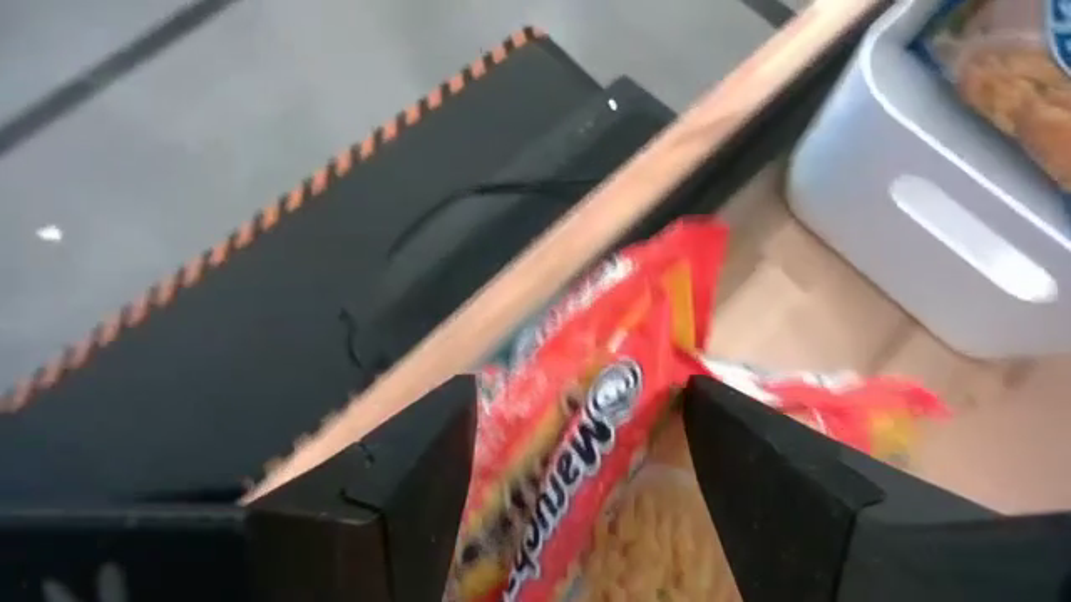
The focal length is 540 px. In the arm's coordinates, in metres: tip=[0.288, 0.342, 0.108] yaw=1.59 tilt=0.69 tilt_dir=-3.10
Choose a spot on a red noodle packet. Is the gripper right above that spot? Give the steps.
Red noodle packet: at (591, 403)
Going straight down, the gripper lands at: (587, 404)
Error right in the image ≈ 0.001 m
Error up in the image ≈ 0.000 m
Image right, in the arm's axes = (cos(yaw), sin(yaw)) = (cos(1.59), sin(1.59)) = (-0.019, 1.000)
Image up, in the arm's axes = (-sin(yaw), cos(yaw)) = (-1.000, -0.019)
Move = error right × image right + error up × image up = 0.001 × (-0.019, 1.000) + 0.000 × (-1.000, -0.019) = (0.000, 0.001) m
New position = tip + move = (0.288, 0.342) + (0.000, 0.001) = (0.288, 0.343) m
Length of the move = √(0.000² + 0.001²) = 0.001 m
Lined up (within 0.02 m)? 0.001 < 0.02, so yes
